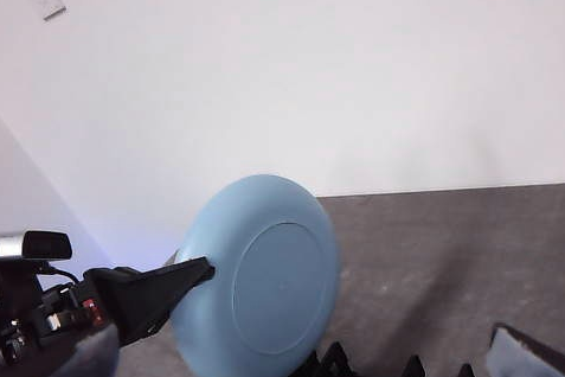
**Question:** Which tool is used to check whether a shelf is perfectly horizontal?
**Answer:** A spirit level is used to check whether a shelf is horizontal.

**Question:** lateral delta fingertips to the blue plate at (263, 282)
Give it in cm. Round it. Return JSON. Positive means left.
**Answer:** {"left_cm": 3}

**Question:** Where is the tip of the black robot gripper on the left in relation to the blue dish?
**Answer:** The tip of the gripper is in front of the left side of the blue dish.

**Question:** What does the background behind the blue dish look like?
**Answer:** There is a plain whitish wall above a dark grey surface.

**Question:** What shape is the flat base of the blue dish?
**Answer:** round

